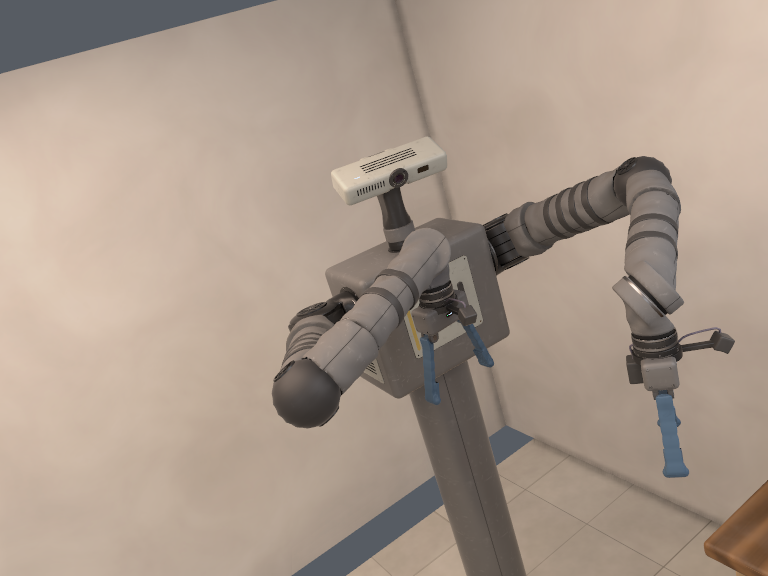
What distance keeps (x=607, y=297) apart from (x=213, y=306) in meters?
1.261

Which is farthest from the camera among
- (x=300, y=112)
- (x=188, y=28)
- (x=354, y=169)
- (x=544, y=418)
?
(x=544, y=418)

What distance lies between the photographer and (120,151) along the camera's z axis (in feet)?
6.519

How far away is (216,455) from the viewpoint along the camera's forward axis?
229.3cm

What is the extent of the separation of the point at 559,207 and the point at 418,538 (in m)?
1.606

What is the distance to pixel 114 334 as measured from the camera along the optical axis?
2056mm

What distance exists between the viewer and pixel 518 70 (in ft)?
6.757

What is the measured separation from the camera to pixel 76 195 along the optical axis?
1942 mm

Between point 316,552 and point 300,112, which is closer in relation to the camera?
point 300,112

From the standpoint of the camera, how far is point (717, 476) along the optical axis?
210.2 centimetres

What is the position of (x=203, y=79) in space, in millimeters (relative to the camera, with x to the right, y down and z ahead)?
(-551, -637, 2083)

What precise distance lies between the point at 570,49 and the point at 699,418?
3.784 ft

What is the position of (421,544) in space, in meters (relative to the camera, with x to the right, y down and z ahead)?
(0.137, 0.934, 2.484)

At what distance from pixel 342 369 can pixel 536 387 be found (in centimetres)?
186.5

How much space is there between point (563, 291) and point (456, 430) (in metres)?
0.961

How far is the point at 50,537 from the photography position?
2045 millimetres

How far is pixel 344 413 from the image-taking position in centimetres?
254.4

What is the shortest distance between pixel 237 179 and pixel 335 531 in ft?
4.505

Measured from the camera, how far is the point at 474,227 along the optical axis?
1421 millimetres

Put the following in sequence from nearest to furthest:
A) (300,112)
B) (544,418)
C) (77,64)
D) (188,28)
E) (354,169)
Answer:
(354,169) → (77,64) → (188,28) → (300,112) → (544,418)

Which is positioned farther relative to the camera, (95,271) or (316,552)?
(316,552)

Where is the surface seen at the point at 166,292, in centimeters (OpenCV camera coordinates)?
(-67.6, 1.4, 212.1)

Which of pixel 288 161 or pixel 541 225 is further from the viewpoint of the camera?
pixel 288 161
